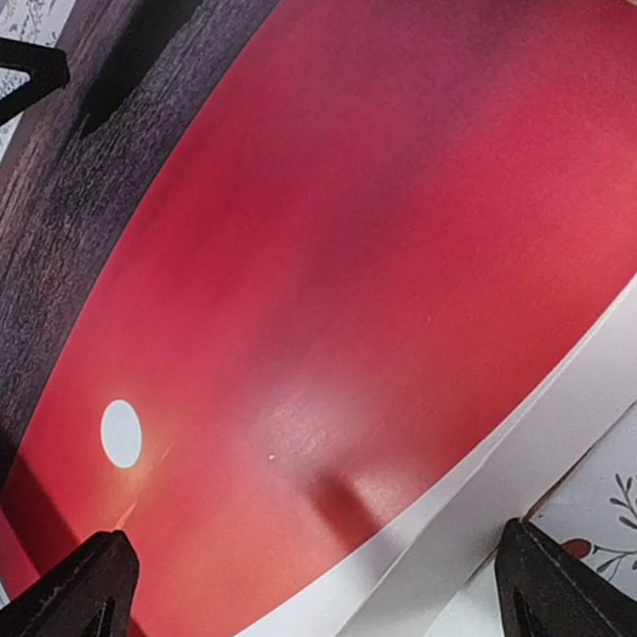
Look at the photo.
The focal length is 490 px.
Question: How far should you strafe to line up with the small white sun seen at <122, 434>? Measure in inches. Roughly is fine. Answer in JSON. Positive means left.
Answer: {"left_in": 3}

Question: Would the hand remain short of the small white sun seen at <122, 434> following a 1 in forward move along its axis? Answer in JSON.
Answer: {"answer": true}

